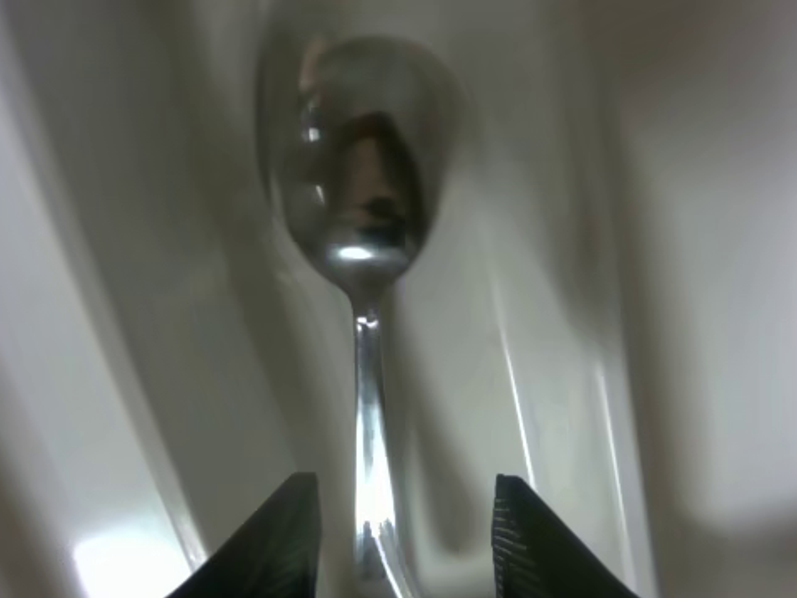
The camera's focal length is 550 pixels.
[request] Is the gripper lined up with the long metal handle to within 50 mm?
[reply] No
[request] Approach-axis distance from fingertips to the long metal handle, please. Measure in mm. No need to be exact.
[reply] Close to 57 mm.
